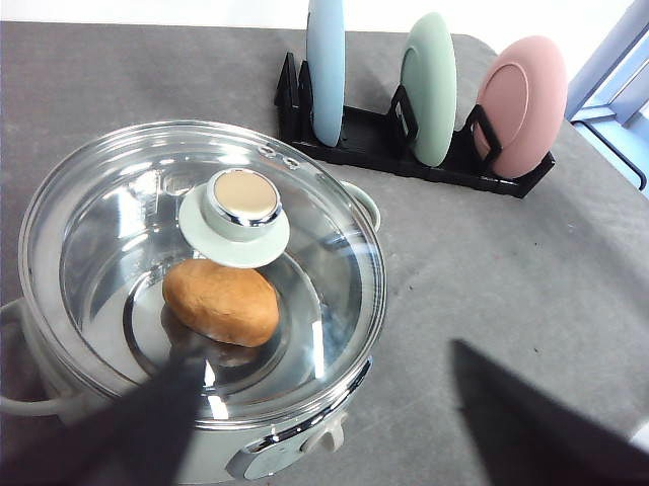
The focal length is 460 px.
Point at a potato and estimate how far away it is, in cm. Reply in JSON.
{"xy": [228, 304], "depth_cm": 34.1}
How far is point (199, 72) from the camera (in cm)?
67.5
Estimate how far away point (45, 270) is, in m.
0.278
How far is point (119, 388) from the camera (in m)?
0.247
